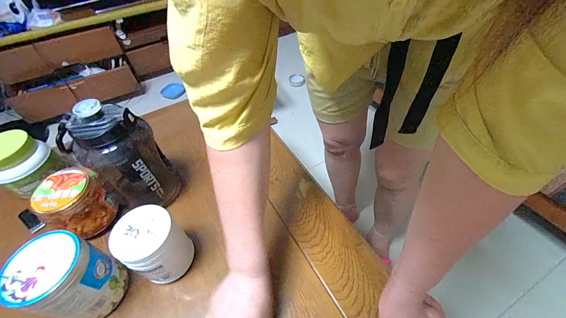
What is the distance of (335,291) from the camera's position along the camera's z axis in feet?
1.387

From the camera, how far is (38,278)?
1.087 ft

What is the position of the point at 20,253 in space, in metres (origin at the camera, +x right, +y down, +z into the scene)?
(-0.359, 0.129, 0.351)

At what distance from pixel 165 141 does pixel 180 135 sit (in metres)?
0.040

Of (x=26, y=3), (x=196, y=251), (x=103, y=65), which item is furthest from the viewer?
(x=103, y=65)

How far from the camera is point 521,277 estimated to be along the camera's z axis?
873 millimetres

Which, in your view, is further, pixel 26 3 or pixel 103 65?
pixel 103 65

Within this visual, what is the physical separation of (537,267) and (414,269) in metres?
0.937

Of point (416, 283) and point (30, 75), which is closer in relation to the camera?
point (416, 283)

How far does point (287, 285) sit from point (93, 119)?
410mm

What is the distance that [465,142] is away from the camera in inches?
9.00

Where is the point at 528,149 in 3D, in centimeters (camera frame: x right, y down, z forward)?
(18.6, -0.8, 19.4)

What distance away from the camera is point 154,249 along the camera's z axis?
0.366 meters

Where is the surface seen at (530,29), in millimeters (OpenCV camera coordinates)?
(164, -86, 171)

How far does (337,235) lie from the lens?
19.01 inches

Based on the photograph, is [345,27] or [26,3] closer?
[345,27]

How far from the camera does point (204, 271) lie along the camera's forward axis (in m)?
0.455

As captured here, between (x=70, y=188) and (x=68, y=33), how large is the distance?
5.543 feet

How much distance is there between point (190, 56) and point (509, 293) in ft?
3.831

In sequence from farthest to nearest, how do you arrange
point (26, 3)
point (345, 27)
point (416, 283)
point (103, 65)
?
1. point (103, 65)
2. point (26, 3)
3. point (416, 283)
4. point (345, 27)

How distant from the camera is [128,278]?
0.442 meters

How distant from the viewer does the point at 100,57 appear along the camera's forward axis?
175.0cm

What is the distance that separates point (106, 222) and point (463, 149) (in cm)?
59.5
